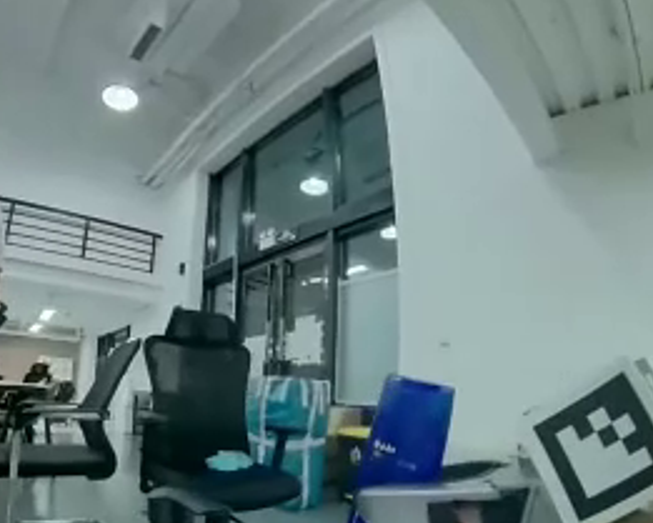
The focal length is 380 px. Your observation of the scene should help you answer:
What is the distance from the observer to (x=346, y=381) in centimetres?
353.0

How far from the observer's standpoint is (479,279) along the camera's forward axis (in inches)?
106.70

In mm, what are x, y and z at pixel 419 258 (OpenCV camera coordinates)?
(709, -29, 3057)

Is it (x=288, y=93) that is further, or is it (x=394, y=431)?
(x=288, y=93)

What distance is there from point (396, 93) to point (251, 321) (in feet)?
9.543

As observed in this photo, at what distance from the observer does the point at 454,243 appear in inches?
114.51

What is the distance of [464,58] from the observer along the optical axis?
3.216 metres

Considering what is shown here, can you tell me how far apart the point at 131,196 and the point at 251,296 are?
3109mm

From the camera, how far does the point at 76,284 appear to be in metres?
4.773

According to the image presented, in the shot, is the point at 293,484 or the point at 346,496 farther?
the point at 346,496

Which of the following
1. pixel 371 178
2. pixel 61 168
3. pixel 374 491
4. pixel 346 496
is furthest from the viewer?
pixel 61 168

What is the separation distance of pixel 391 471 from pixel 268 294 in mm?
4277

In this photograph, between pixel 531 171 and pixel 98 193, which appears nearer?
pixel 531 171

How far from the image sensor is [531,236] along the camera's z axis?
255.8 cm

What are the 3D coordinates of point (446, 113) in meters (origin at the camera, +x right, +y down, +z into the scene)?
(0.988, -1.205, 3.226)

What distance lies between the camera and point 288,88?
15.254 ft

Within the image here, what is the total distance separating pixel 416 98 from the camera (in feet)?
11.346

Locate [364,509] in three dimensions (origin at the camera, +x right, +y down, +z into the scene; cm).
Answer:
(3.3, 15.7, 21.7)

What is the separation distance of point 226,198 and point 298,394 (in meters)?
4.097

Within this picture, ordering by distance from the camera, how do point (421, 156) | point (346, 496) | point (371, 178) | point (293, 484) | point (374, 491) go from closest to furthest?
point (374, 491), point (293, 484), point (346, 496), point (421, 156), point (371, 178)

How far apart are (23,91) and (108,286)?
3.295 m

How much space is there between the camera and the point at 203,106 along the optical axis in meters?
5.650

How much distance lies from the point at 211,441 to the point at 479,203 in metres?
2.439
